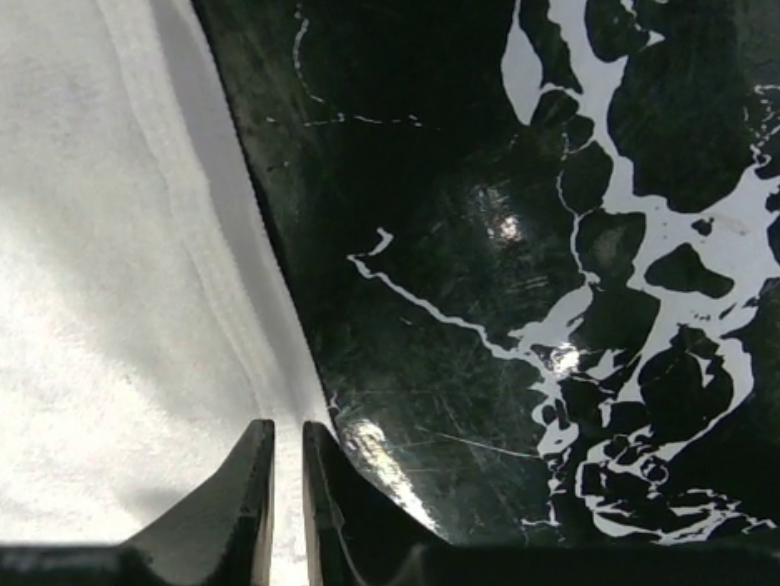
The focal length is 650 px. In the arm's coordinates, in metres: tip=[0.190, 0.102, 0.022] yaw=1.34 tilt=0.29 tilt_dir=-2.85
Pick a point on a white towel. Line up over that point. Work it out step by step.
White towel: at (27, 322)
Spot straight below the gripper: (295, 398)
Offset right in the picture ≈ -0.064 m
Offset up in the picture ≈ 0.019 m
Picture right, in the arm's axes = (cos(yaw), sin(yaw)) = (cos(1.34), sin(1.34)) = (0.229, 0.973)
Picture up, in the arm's axes = (-sin(yaw), cos(yaw)) = (-0.973, 0.229)
Move = offset right × picture right + offset up × picture up = -0.064 × (0.229, 0.973) + 0.019 × (-0.973, 0.229) = (-0.033, -0.058) m
Goal = tip + move = (0.190, 0.102) + (-0.033, -0.058) = (0.157, 0.044) m
Distance to move = √((-0.033)² + (-0.058)²) = 0.067 m
Lined up to begin with (within 0.02 m)? 0.067 ≥ 0.02, so no
